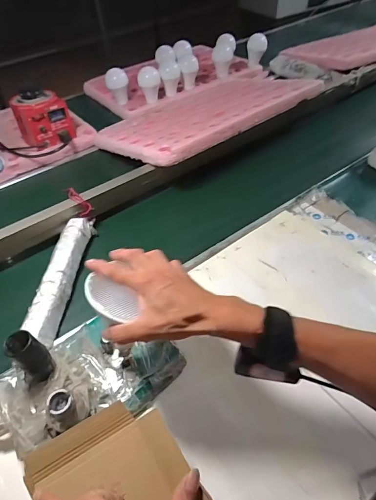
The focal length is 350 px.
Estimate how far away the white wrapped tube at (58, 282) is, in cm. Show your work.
Opposite edges: (84, 218), (36, 339)
True size ~ 23.4 cm
Size in the image = sqrt((84 - 36)**2 + (339 - 218)**2) = 130 px
Depth = focal length * true size / size in the image = 350 * 23.4 / 130 = 63.0 cm
